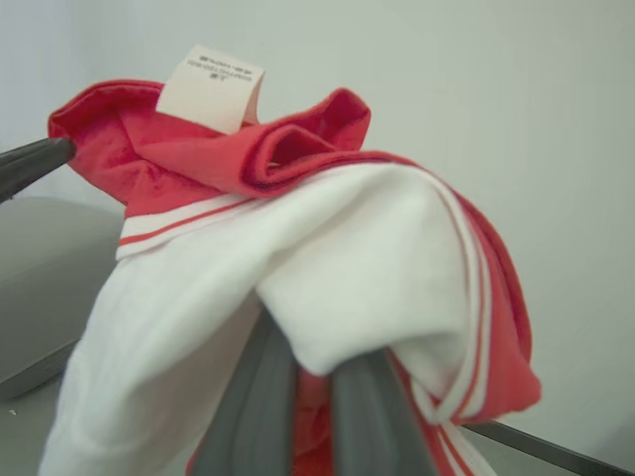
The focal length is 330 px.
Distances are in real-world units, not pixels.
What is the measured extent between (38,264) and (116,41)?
565 mm

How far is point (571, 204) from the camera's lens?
394 millimetres

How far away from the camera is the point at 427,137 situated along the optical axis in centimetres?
47.0

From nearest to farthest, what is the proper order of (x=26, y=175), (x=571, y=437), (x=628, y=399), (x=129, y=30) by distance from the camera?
(x=26, y=175) → (x=628, y=399) → (x=571, y=437) → (x=129, y=30)

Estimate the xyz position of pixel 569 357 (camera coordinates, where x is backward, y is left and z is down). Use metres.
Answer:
(-0.451, -0.340, 0.162)

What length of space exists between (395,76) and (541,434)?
0.582m

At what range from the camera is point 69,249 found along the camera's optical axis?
77.3 centimetres

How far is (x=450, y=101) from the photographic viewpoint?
0.435 m

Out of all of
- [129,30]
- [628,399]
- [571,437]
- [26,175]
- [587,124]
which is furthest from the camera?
[129,30]

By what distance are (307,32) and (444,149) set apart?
289 mm

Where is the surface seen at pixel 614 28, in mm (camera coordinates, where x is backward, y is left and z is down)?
(-317, -291, -205)

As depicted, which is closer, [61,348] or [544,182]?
[544,182]

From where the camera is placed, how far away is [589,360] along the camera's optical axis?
17.16 inches

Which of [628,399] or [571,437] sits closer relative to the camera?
[628,399]

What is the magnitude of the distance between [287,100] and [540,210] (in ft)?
1.436

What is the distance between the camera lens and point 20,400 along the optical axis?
0.674 meters

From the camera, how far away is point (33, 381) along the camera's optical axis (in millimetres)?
688

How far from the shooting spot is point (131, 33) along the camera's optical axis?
28.77 inches

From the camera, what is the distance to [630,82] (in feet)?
1.070

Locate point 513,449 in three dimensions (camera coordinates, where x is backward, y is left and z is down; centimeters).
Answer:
(-55.1, -32.6, 35.2)

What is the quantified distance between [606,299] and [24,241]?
1.121m

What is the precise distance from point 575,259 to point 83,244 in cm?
98.2
